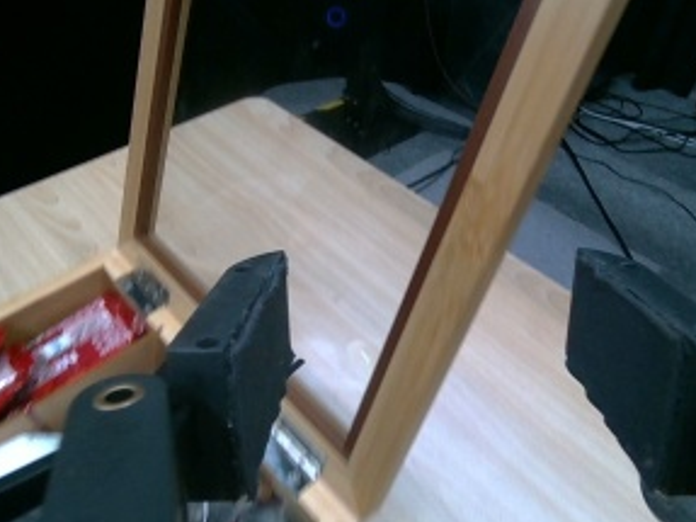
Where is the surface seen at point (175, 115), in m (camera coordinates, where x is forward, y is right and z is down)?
(0.285, -0.091, -0.077)

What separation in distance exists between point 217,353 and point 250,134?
213mm

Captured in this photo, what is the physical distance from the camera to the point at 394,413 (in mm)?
203

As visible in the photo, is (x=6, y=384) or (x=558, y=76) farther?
(x=6, y=384)

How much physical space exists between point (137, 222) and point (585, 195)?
1418 mm

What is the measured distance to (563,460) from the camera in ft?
1.016

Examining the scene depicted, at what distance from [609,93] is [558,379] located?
1851 millimetres

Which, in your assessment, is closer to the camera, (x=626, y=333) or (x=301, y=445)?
(x=626, y=333)

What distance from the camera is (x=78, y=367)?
0.297 m

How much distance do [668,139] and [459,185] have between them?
183.3cm

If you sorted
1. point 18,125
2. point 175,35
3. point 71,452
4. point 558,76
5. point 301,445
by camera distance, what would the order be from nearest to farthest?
point 71,452 → point 558,76 → point 301,445 → point 175,35 → point 18,125

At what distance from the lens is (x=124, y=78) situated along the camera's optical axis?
137.4cm

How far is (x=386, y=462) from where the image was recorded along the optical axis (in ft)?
0.697

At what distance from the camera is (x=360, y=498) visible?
8.81 inches

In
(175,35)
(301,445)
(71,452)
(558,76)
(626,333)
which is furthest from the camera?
(175,35)

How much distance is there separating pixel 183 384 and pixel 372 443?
0.157 meters

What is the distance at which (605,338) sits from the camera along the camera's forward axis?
0.278 feet

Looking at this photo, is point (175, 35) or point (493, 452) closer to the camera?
point (175, 35)

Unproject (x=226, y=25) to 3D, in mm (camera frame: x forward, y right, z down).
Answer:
(257, -58, -114)

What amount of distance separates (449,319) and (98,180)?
1.435 feet

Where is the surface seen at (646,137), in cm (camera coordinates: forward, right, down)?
(166.6, 98.8, -40.9)

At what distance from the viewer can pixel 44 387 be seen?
0.290 meters

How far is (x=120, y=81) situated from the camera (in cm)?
137.3
